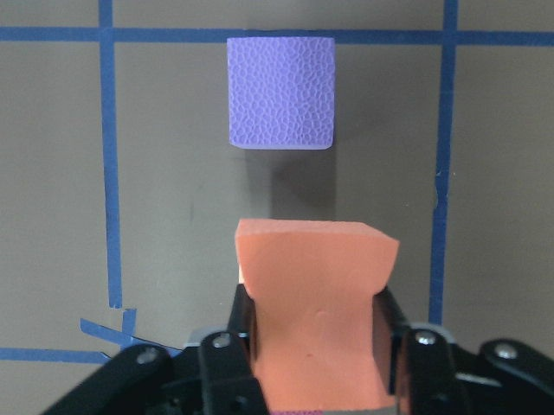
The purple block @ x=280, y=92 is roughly 0.06 m across.
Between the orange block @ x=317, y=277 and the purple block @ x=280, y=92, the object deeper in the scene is the purple block.
